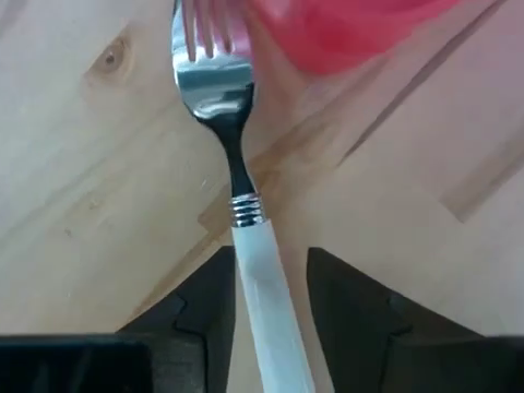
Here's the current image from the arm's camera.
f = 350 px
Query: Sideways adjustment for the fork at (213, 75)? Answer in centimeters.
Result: Around 1.8 cm to the left.
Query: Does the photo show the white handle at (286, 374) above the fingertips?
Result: No.
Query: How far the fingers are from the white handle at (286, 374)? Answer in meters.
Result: About 0.040 m straight-line.
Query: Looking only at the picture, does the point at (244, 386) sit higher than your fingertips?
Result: No.
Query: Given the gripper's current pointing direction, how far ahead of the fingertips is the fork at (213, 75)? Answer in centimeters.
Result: Estimated 1.9 cm.
